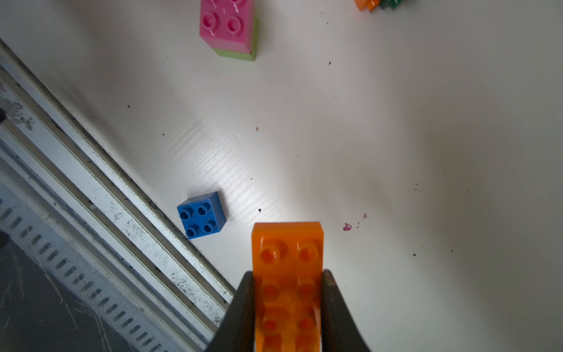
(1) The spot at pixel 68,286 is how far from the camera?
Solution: The camera is 205 millimetres from the spot at pixel 68,286.
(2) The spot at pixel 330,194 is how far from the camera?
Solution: The camera is 203 millimetres from the spot at pixel 330,194.
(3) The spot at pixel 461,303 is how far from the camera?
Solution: The camera is 237 millimetres from the spot at pixel 461,303.
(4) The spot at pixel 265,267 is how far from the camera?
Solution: The camera is 85 millimetres from the spot at pixel 265,267.
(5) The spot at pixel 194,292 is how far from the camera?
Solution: The camera is 217 millimetres from the spot at pixel 194,292.
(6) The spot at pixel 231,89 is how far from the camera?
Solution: The camera is 180 millimetres from the spot at pixel 231,89.
